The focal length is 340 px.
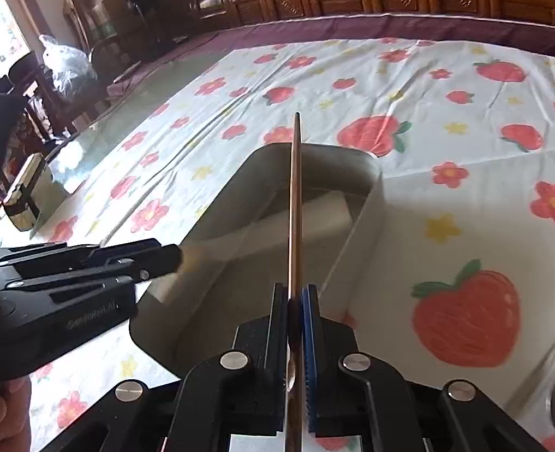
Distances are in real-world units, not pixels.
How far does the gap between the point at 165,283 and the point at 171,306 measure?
20 mm

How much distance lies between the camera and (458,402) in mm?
60

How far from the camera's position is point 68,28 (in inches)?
59.49

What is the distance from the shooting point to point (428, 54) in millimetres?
445

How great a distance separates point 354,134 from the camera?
14.20 inches

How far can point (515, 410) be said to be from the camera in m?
0.141

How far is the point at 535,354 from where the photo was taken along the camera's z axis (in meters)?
0.157

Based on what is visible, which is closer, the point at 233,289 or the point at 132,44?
the point at 233,289

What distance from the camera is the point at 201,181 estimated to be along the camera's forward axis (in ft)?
1.285

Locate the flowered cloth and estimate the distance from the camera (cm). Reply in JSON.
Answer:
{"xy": [487, 106], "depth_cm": 32.4}

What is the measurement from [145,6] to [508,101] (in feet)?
5.688

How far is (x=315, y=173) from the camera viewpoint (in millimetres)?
301

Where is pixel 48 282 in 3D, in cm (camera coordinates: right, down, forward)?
(-9.8, 2.5, 11.8)

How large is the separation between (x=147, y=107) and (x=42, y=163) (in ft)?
0.849

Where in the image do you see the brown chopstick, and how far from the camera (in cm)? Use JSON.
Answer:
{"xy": [294, 199], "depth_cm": 16.4}

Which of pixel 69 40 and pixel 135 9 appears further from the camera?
pixel 69 40

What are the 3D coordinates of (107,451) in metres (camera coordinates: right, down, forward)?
(-0.034, 0.045, 0.050)

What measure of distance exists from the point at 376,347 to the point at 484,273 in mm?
96

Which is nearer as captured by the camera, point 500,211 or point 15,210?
point 500,211
